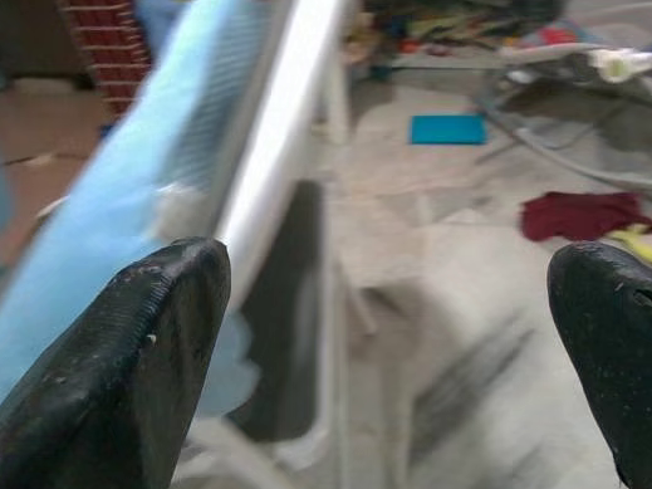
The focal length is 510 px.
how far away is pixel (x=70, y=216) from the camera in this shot Roughly 27.4 centimeters
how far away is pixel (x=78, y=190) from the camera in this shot Roughly 28.9 centimeters
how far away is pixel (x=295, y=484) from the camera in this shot Roughly 44.9 centimeters
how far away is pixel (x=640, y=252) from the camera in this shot Roughly 99.0 centimeters
